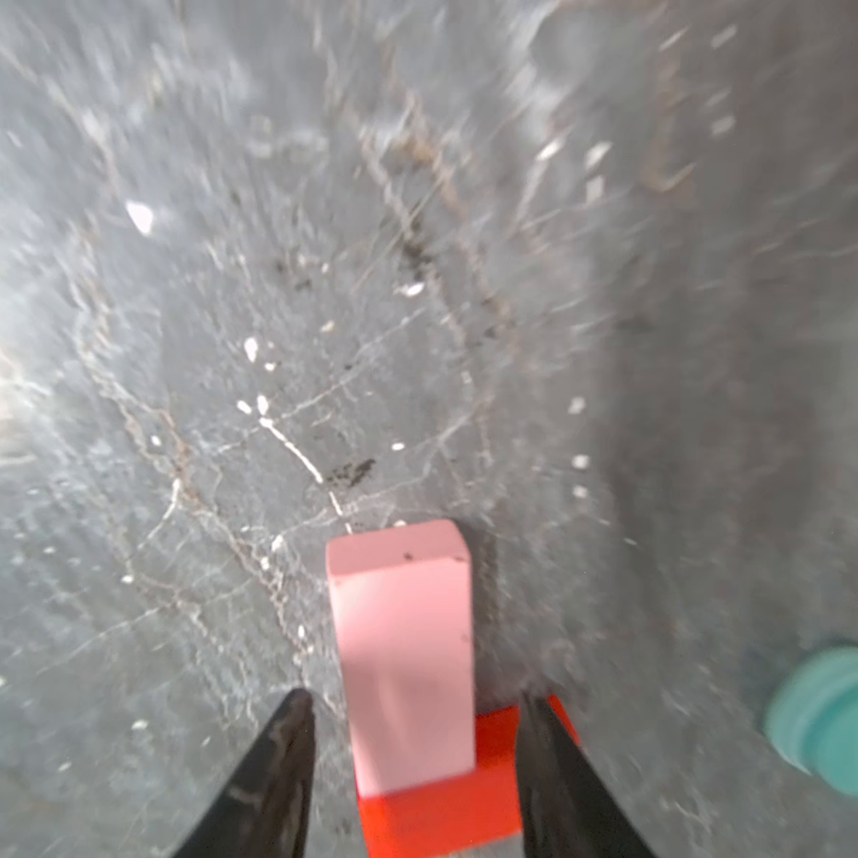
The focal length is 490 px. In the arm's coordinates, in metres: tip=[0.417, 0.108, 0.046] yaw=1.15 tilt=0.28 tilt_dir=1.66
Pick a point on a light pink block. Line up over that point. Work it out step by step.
Light pink block: at (405, 650)
Spot straight below the gripper: (409, 658)
Offset right in the picture ≈ -0.001 m
Offset up in the picture ≈ 0.002 m
Picture right, in the arm's axes = (cos(yaw), sin(yaw)) = (cos(1.15), sin(1.15)) = (0.408, 0.913)
Picture up, in the arm's axes = (-sin(yaw), cos(yaw)) = (-0.913, 0.408)
Move = offset right × picture right + offset up × picture up = -0.001 × (0.408, 0.913) + 0.002 × (-0.913, 0.408) = (-0.002, 0.000) m
New position = tip + move = (0.417, 0.108) + (-0.002, 0.000) = (0.415, 0.108) m
Distance to move = √((-0.002)² + 0.000²) = 0.002 m
Already lined up (within 0.02 m)? 0.002 < 0.02, so yes
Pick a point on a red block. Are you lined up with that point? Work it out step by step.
Red block: at (446, 806)
Spot straight below the gripper: (409, 658)
Offset right in the picture ≈ 0.011 m
Offset up in the picture ≈ -0.046 m
Picture right, in the arm's axes = (cos(yaw), sin(yaw)) = (cos(1.15), sin(1.15)) = (0.408, 0.913)
Picture up, in the arm's axes = (-sin(yaw), cos(yaw)) = (-0.913, 0.408)
Move = offset right × picture right + offset up × picture up = 0.011 × (0.408, 0.913) + (-0.046) × (-0.913, 0.408) = (0.046, -0.009) m
New position = tip + move = (0.417, 0.108) + (0.046, -0.009) = (0.463, 0.099) m
Distance to move = √(0.046² + (-0.009)²) = 0.047 m
Lined up (within 0.02 m)? 0.047 ≥ 0.02, so no
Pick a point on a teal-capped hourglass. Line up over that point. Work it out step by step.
Teal-capped hourglass: at (844, 729)
Spot straight below the gripper: (409, 658)
Offset right in the picture ≈ 0.133 m
Offset up in the picture ≈ -0.046 m
Picture right, in the arm's axes = (cos(yaw), sin(yaw)) = (cos(1.15), sin(1.15)) = (0.408, 0.913)
Picture up, in the arm's axes = (-sin(yaw), cos(yaw)) = (-0.913, 0.408)
Move = offset right × picture right + offset up × picture up = 0.133 × (0.408, 0.913) + (-0.046) × (-0.913, 0.408) = (0.096, 0.103) m
New position = tip + move = (0.417, 0.108) + (0.096, 0.103) = (0.513, 0.211) m
Distance to move = √(0.096² + 0.103²) = 0.141 m
Already lined up (within 0.02 m)? 0.141 ≥ 0.02, so no
